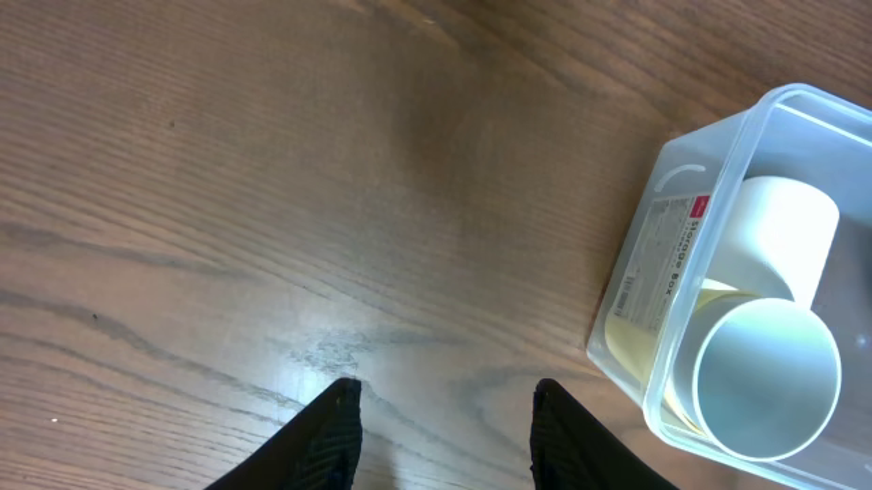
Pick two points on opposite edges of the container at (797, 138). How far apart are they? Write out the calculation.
Real size ≈ 17.2 cm
Edge pixels: (729, 117), (729, 464)
Size in the image = 464 − 117 = 347 px
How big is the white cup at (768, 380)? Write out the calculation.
Real size ≈ 8.0 cm
Edge pixels: (677, 354), (837, 400)
Size in the image = √((837 − 677)² + (400 − 354)²) = 166 px
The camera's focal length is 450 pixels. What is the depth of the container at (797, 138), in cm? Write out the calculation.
Distance = focal length × real size / size in the image = 450 × 17.2 / 347 = 22.3 cm
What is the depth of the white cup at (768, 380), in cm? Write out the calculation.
Distance = focal length × real size / size in the image = 450 × 8.0 / 166 = 21.7 cm
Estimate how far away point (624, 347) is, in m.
0.251
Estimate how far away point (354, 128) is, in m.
0.282
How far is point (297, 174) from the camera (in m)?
0.280
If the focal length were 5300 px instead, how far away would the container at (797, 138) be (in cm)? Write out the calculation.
Distance = focal length × real size / size in the image = 5300 × 17.2 / 347 = 262.7 cm
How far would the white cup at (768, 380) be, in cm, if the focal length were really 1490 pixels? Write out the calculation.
Distance = focal length × real size / size in the image = 1490 × 8.0 / 166 = 71.8 cm
